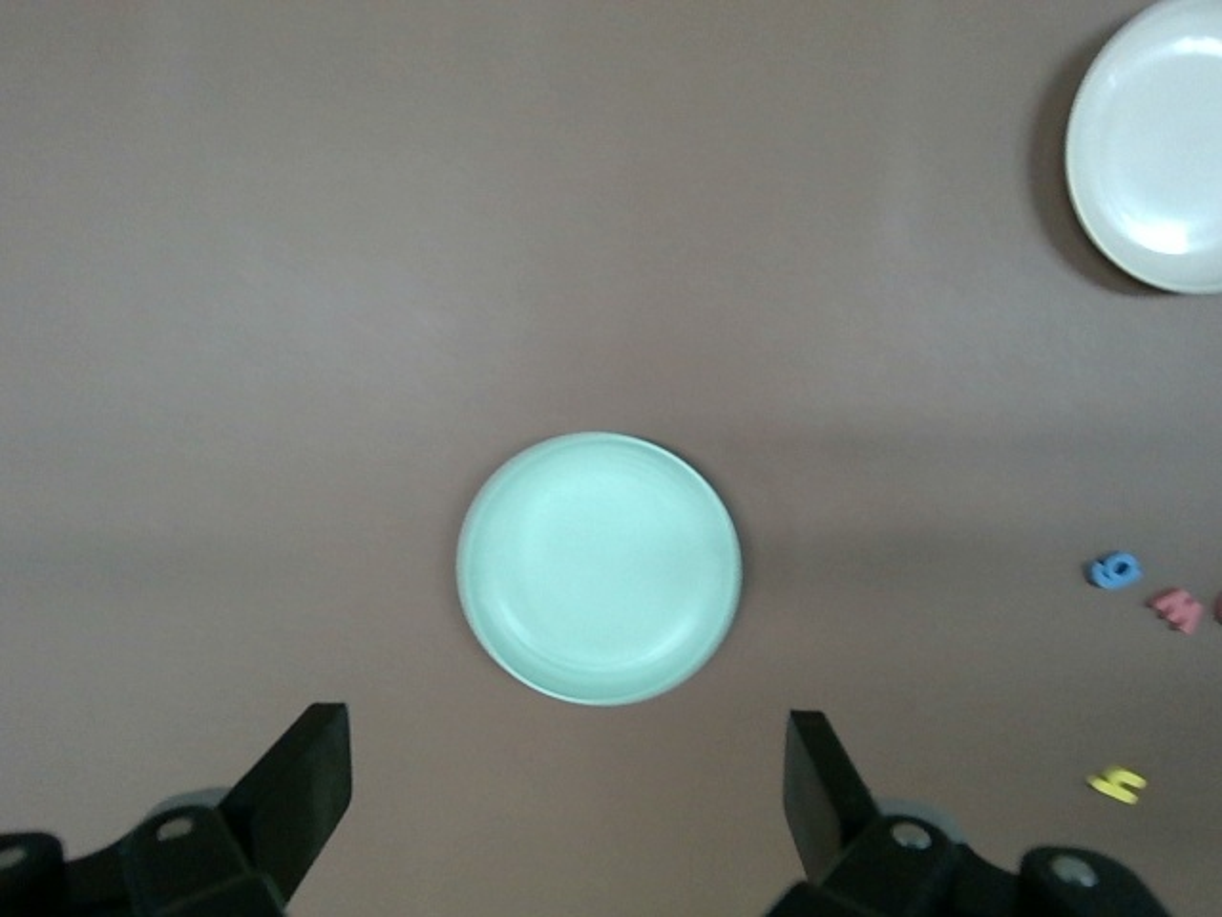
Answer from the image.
Q1. From this photo, how wide is the green plate located at (x=598, y=568)? [meters] Round it.
A1. 0.20 m

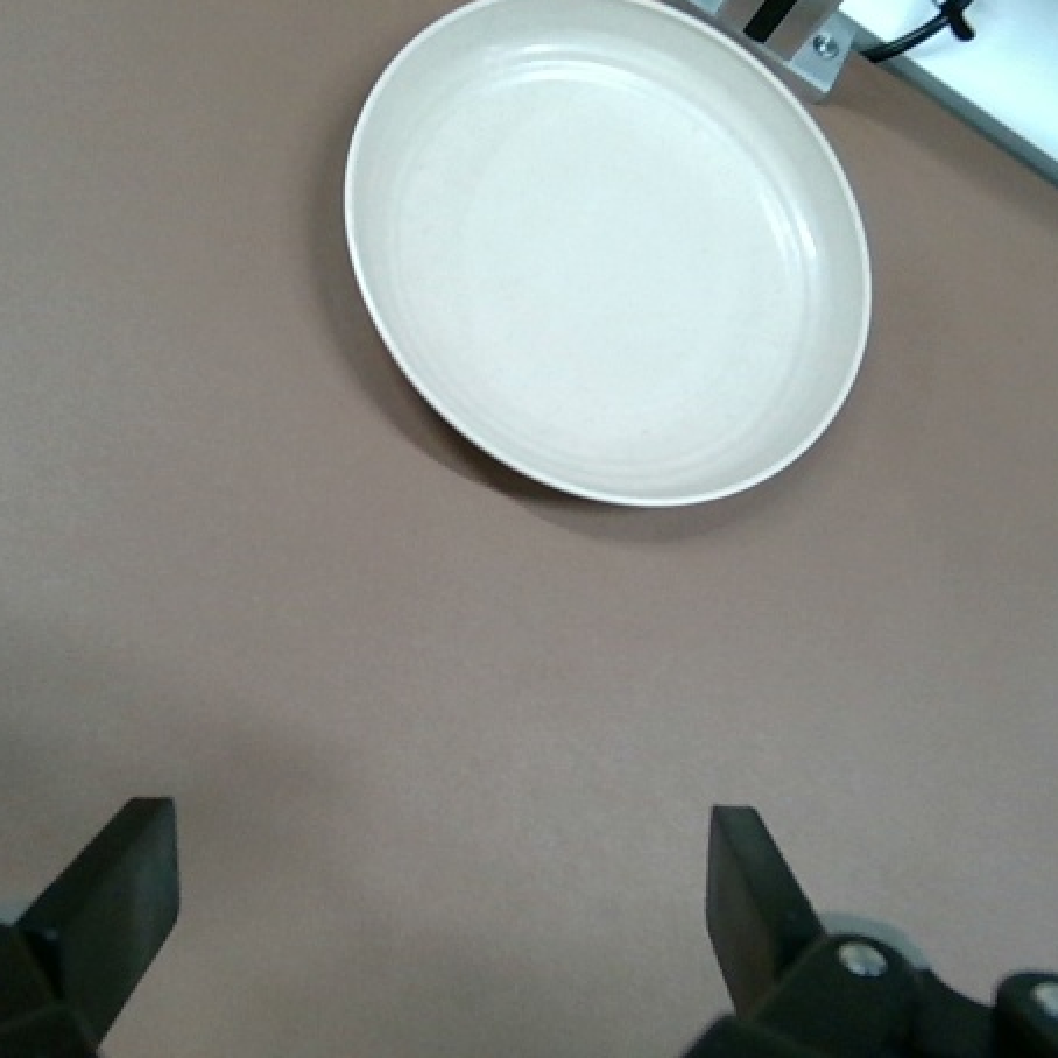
Q2. From this photo, how wide is the cream-white plate located at (x=609, y=243)? [meters] Round it.
A2. 0.20 m

